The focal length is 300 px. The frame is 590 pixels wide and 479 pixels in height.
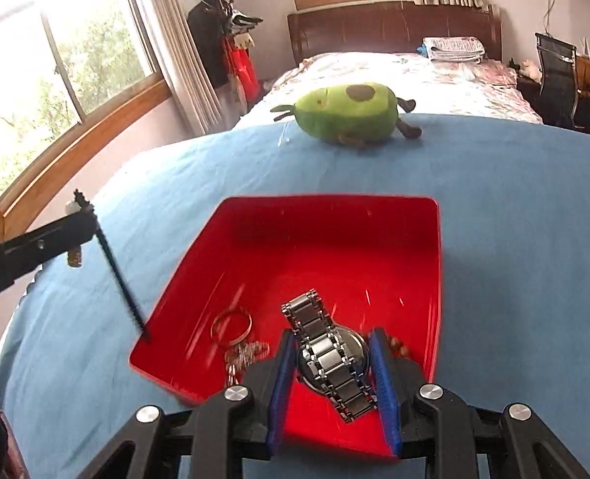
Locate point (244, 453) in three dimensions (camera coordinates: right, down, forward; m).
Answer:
(-0.016, 0.056, 0.064)

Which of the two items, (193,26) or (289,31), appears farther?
(289,31)

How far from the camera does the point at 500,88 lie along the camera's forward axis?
1.397 m

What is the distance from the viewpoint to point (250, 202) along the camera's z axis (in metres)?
0.357

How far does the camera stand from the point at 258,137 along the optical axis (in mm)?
648

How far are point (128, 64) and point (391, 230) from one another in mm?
2140

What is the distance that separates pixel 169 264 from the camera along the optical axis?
41.4 cm

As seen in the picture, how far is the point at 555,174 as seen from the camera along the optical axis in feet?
1.078

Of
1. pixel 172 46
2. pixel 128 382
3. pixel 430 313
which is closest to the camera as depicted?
pixel 430 313

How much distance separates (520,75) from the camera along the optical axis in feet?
5.349

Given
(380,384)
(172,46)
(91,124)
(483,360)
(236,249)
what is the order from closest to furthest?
(380,384)
(483,360)
(236,249)
(91,124)
(172,46)

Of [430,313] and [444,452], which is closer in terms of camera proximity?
[444,452]

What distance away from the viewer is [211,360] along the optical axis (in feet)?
0.936

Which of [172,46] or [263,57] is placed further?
[263,57]

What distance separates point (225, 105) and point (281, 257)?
221.3cm

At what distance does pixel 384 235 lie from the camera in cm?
31.8

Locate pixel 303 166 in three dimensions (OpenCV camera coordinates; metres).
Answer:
(0.012, -0.123, 0.496)

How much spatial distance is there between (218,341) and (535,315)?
0.326 metres

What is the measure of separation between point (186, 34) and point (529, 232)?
2.180 meters

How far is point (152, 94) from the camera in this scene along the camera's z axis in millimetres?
1647

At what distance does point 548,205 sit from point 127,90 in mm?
2105

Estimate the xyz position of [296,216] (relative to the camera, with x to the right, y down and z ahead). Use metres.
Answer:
(0.001, -0.027, 0.349)
